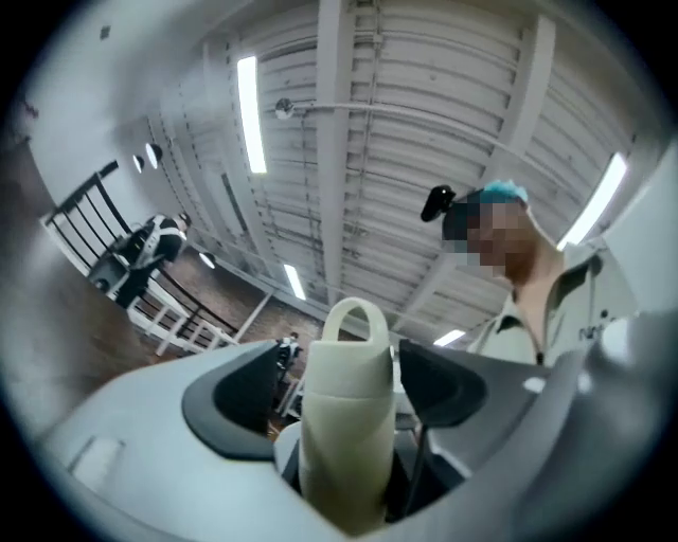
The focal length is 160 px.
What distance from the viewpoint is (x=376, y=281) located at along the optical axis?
9.420 ft

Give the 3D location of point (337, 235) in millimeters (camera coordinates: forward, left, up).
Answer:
(2255, 30, 404)

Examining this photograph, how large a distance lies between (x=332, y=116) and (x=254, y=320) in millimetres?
4484

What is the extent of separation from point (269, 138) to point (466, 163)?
2305 millimetres

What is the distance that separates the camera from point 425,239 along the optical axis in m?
1.883

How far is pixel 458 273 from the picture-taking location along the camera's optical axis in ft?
6.540

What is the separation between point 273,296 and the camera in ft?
14.249

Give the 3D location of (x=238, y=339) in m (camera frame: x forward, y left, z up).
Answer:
(3.393, 2.522, -1.904)

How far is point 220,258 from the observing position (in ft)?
14.784

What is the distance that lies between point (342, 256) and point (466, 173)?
212.8 centimetres

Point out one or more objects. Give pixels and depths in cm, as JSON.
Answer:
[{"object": "loop-handled lid", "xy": [353, 324], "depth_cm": 387.9}]

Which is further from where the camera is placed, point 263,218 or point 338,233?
point 263,218

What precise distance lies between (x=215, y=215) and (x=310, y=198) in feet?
9.932

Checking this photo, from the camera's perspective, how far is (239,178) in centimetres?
222.3

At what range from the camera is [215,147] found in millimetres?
2067

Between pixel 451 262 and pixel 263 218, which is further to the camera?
pixel 263 218

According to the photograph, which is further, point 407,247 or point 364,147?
point 407,247

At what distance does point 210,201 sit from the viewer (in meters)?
3.114
